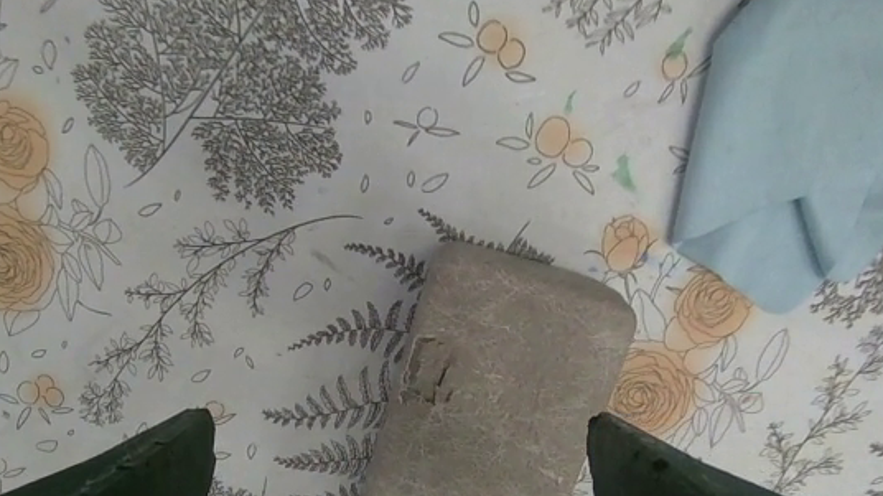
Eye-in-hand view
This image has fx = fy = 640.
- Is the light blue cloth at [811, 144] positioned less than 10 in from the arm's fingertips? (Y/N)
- Y
